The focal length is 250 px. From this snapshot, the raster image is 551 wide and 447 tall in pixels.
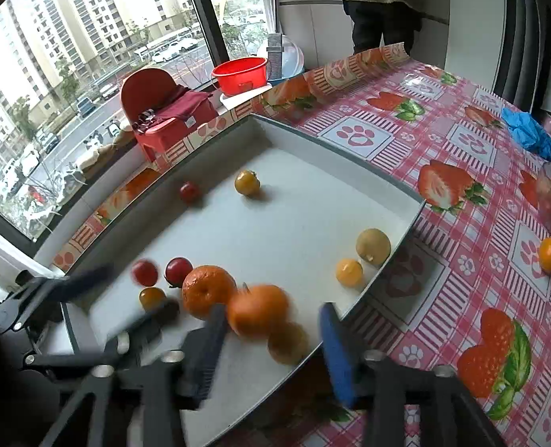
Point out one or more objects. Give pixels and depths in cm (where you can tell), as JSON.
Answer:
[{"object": "loose orange fruit", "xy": [550, 253]}, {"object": "worktop", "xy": [457, 255], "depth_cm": 16.9}, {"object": "white tray", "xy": [381, 187], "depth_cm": 19.5}, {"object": "blurred orange", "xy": [258, 309], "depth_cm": 11.3}]

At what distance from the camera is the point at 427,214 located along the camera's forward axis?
19.8 cm

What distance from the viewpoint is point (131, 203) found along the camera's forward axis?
21.7 centimetres

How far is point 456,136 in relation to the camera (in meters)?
0.258

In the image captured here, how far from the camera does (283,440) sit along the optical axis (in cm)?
11.5

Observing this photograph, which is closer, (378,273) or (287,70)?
(378,273)

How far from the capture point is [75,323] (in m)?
0.167

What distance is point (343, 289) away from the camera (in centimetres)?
17.0

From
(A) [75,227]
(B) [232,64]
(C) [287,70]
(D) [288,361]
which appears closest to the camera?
(D) [288,361]

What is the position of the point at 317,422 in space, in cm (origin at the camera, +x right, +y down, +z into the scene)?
(2.9, 13.0, 12.0)

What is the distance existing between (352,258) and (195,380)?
14.9cm

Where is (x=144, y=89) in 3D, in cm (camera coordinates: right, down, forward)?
(-65.0, -70.0, 97.7)

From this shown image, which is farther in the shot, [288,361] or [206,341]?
[288,361]

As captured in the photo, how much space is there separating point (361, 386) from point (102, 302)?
0.806ft

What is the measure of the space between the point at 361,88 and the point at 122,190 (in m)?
0.387

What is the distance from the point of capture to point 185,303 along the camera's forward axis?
15.1 cm

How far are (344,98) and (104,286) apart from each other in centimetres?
40.5

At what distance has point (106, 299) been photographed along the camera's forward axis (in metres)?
0.195
